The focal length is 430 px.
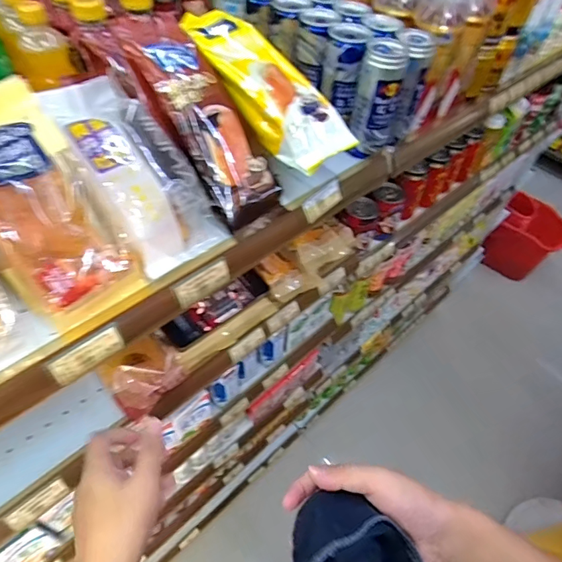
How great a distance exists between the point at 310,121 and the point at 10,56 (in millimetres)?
419

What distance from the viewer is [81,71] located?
597 mm

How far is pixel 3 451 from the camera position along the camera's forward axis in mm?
491

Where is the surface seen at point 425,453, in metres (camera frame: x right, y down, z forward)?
(0.721, 0.864, 2.143)

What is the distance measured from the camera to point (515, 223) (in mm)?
1986

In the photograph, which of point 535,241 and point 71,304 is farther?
point 535,241

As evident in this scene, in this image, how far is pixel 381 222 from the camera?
2.552 ft

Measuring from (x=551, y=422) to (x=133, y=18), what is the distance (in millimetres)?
2033

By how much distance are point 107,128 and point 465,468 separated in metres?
2.181

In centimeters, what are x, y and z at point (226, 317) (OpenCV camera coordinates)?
(-7.4, 5.0, 58.5)

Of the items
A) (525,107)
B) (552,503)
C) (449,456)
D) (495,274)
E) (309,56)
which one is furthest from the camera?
(495,274)

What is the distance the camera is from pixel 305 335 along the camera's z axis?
2.758ft

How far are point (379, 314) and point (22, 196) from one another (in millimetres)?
1050

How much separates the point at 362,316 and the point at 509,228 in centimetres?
135.2

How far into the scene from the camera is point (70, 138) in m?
0.368

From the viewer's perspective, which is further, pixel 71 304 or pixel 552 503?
pixel 552 503

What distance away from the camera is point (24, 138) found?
33.0 centimetres

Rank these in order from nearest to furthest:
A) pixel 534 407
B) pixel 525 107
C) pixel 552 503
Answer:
1. pixel 525 107
2. pixel 552 503
3. pixel 534 407

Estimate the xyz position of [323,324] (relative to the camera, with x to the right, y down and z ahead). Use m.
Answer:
(0.087, 0.090, 0.885)

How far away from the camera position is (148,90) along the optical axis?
442 mm

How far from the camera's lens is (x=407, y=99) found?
531 millimetres

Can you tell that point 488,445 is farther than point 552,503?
Yes

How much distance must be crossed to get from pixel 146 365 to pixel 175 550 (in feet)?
2.977
